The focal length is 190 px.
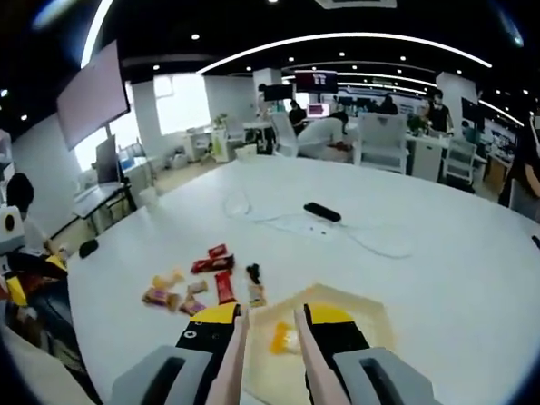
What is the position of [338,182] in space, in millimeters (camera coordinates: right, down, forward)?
(263, -82, 713)

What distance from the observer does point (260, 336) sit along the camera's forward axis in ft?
0.774

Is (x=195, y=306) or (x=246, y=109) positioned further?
(x=246, y=109)

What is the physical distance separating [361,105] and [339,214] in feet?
19.670

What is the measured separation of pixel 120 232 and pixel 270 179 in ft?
2.098

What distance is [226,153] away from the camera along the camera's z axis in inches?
153.40

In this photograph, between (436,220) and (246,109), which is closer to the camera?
(436,220)

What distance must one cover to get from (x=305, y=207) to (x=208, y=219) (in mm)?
289

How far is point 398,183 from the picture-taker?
663mm

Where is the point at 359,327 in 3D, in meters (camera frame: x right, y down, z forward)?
(0.134, 0.184, 0.219)

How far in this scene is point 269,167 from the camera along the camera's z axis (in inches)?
37.35

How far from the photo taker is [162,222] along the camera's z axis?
0.576 m

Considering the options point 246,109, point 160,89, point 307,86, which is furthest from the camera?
point 246,109

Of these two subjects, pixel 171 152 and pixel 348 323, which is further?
pixel 171 152

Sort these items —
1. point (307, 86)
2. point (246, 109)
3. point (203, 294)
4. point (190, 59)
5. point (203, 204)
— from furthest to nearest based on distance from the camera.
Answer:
point (246, 109), point (190, 59), point (307, 86), point (203, 204), point (203, 294)

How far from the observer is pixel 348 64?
4.326 m

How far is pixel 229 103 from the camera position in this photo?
5520 millimetres

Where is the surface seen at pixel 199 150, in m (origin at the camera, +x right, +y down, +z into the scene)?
(-1.794, -1.345, 4.547)

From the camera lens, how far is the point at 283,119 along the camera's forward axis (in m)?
1.779

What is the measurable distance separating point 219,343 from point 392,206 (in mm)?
616

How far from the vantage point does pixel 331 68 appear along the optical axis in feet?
16.159

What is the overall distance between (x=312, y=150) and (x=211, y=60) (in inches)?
167.89

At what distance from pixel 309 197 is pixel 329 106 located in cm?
243.4
